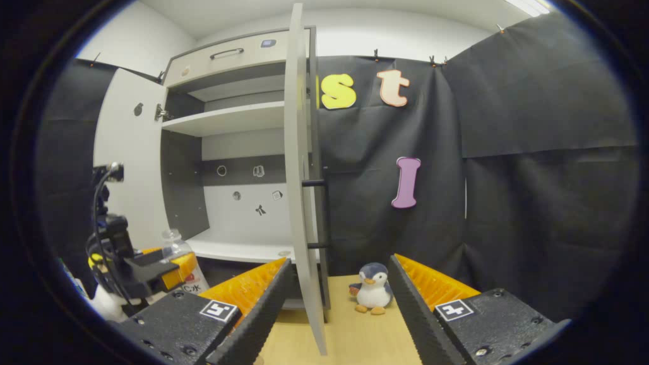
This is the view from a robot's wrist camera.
### Depth estimate for the toy penguin located at (372, 289), please. Answer in mm.
657 millimetres

### From where the camera sits, does pixel (390, 65) lie nearer than the open cabinet located at (228, 119)? (yes/no)
no

### Depth estimate for pixel (254, 277), please. Answer in mm.
113 millimetres

### For this image, determine the depth of pixel (297, 185). Answer in mm.
237 millimetres

### whether pixel (442, 157) is farther from the viewer than pixel (336, 329)
(yes/no)
yes

